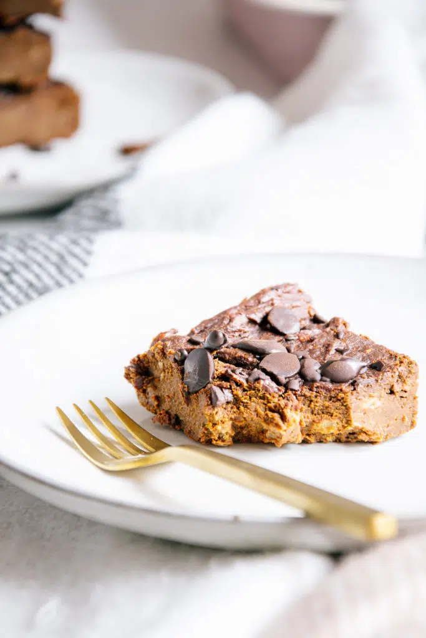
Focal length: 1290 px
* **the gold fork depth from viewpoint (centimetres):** 36
